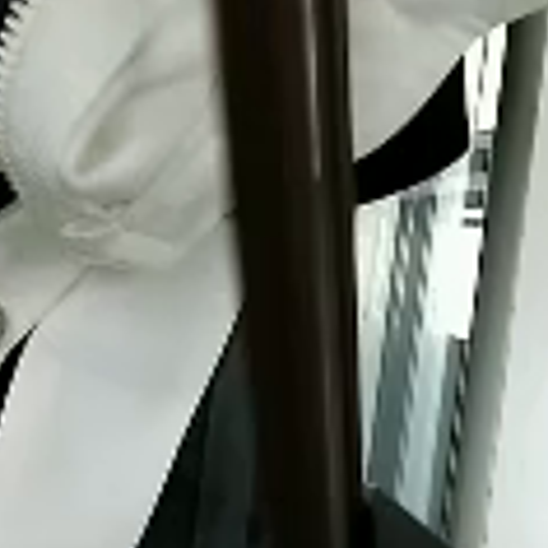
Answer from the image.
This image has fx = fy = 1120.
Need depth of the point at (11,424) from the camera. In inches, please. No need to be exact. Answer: 9 inches
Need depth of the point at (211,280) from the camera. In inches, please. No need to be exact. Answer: 9 inches
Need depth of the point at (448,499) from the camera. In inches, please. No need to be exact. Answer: 10 inches
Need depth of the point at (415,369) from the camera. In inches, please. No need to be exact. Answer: 10 inches
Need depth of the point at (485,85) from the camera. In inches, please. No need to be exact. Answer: 11 inches
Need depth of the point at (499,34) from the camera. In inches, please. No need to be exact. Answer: 11 inches
